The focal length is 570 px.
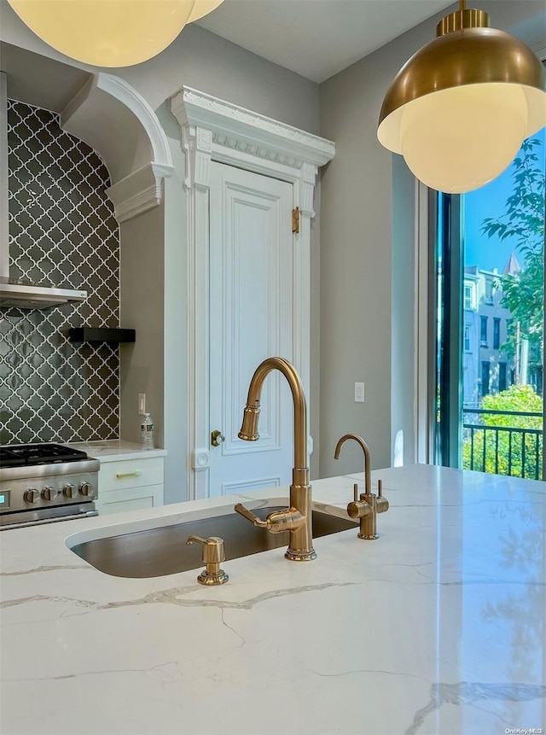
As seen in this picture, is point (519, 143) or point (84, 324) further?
point (84, 324)

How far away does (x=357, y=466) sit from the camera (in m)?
3.09

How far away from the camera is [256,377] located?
3.56 ft

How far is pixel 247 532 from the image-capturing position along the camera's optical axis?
1492 mm

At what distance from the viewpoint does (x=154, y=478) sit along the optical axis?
102 inches

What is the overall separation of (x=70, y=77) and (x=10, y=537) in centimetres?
214

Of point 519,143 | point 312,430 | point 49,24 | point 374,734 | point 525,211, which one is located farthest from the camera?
point 312,430

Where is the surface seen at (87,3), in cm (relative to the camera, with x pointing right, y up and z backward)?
(-26, 52, -81)

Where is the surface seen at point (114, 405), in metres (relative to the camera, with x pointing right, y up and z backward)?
(-0.85, -0.20, -3.05)

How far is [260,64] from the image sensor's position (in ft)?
10.1

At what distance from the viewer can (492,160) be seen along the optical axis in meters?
1.26

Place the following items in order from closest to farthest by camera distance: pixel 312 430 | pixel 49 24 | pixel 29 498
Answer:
pixel 49 24
pixel 29 498
pixel 312 430

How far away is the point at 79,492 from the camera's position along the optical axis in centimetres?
234

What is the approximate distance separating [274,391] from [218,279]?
70cm

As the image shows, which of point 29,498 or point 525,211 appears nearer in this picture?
point 29,498

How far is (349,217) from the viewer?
10.5 ft

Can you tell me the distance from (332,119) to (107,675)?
3236 millimetres

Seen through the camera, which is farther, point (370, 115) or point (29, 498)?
point (370, 115)

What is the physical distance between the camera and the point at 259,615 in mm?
825

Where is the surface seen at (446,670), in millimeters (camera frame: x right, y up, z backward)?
(206, -360, -678)

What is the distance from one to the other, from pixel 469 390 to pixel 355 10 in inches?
75.4

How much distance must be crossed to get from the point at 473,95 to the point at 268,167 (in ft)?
6.59

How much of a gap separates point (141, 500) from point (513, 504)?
1.64 meters
